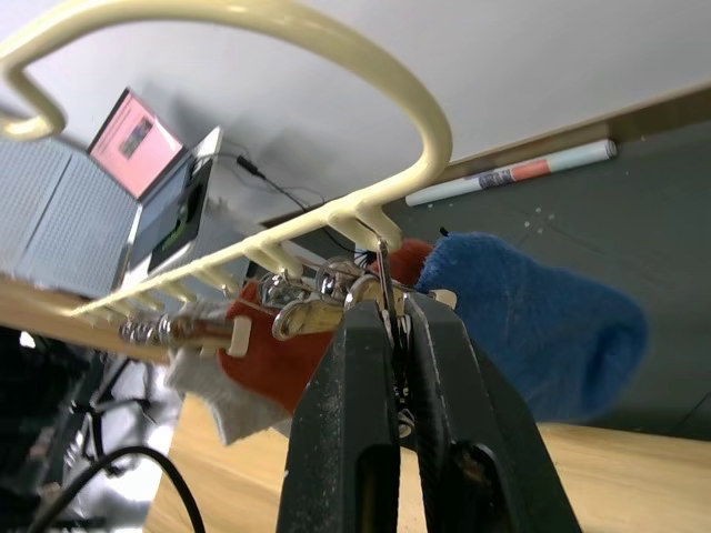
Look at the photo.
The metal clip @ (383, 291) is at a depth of 4in.
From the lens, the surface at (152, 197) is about 52in away.
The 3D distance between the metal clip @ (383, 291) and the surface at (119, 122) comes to 52in.
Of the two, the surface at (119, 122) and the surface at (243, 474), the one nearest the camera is the surface at (243, 474).
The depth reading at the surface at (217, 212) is 43in.
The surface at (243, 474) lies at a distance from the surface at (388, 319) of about 20in.
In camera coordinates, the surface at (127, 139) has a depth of 47in.
